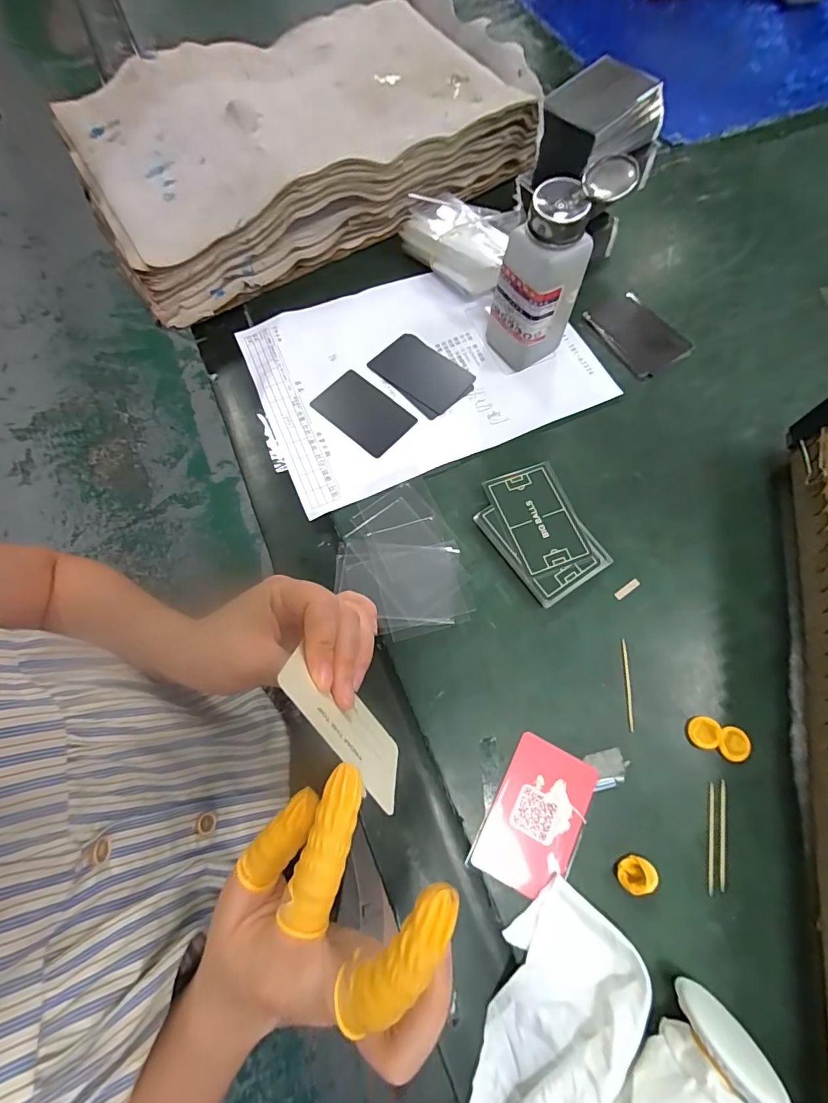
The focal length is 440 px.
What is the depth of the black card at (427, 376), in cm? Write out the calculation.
Opposite edges: (389, 345), (456, 402)
Actual size ≈ 8.1 cm
Size in the image = sqrt((456 - 389)^2 + (402 - 345)^2) = 88 px
Depth = focal length * actual size / size in the image = 440 * 8.1 / 88 = 40.5 cm
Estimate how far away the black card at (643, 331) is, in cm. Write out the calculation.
Opposite edges: (604, 301), (668, 368)
Actual size ≈ 8.8 cm
Size in the image = sqrt((668 - 604)^2 + (368 - 301)^2) = 93 px
Depth = focal length * actual size / size in the image = 440 * 8.8 / 93 = 41.6 cm
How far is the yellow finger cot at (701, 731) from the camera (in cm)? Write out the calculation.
Opposite edges: (685, 730), (722, 730)
Actual size ≈ 2.5 cm
Size in the image = 722 - 685 = 37 px
Depth = focal length * actual size / size in the image = 440 * 2.5 / 37 = 29.7 cm
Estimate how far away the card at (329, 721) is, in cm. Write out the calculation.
Opposite edges: (288, 657), (395, 787)
Actual size ≈ 8.5 cm
Size in the image = sqrt((395 - 288)^2 + (787 - 657)^2) = 168 px
Depth = focal length * actual size / size in the image = 440 * 8.5 / 168 = 22.3 cm
